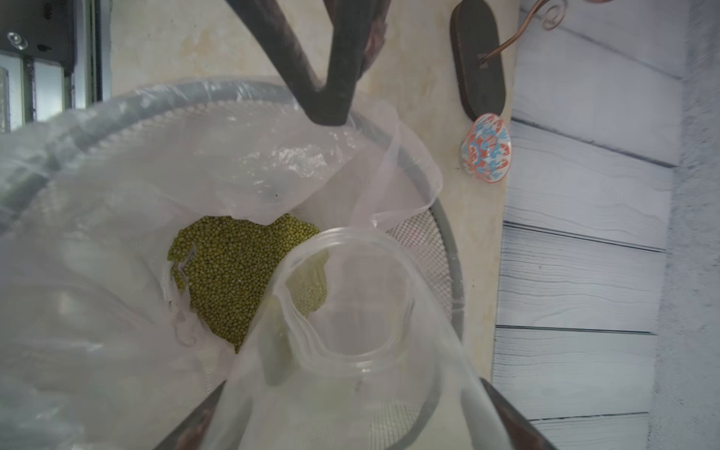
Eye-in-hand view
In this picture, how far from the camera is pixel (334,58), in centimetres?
Roughly 7.8 cm from the viewpoint.
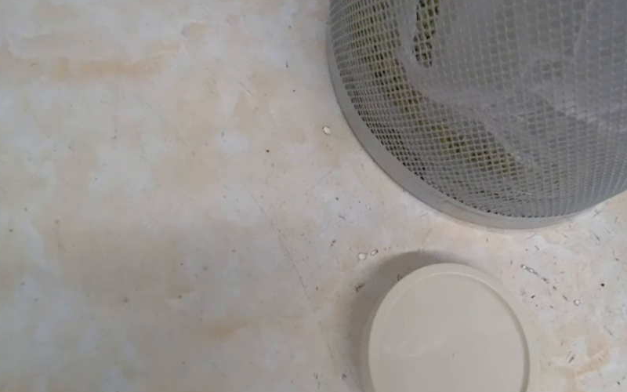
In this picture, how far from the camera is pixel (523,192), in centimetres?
Roughly 22.1 cm from the viewpoint.
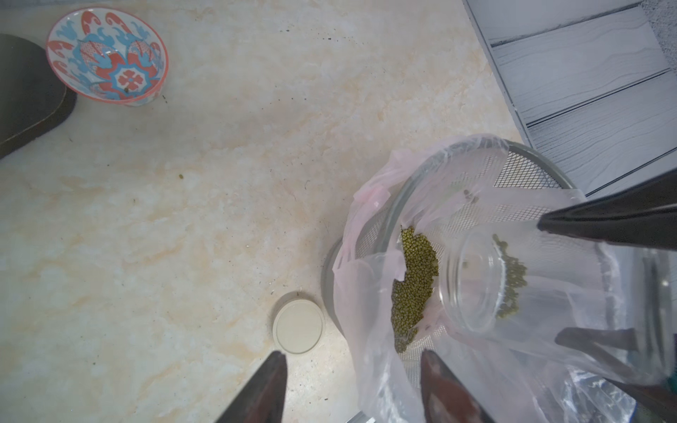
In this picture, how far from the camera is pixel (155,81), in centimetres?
Roughly 32.6 cm from the viewpoint.
